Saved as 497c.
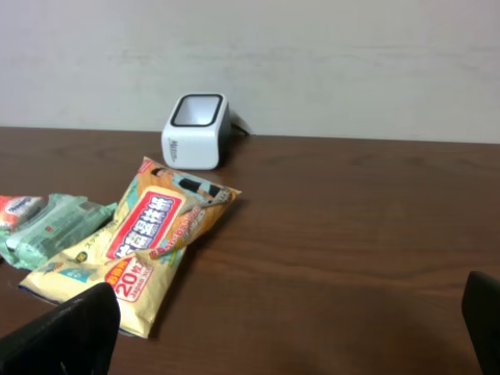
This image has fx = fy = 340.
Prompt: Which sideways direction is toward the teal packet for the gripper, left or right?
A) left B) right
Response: A

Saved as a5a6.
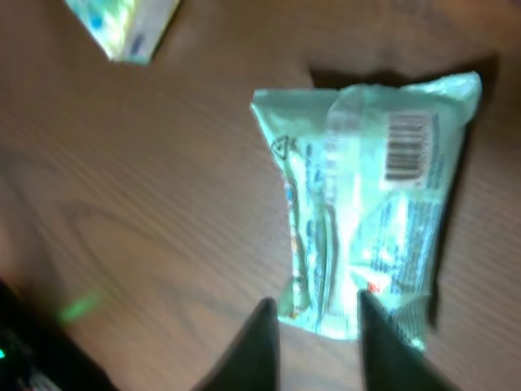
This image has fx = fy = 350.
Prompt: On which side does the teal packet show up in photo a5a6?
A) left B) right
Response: B

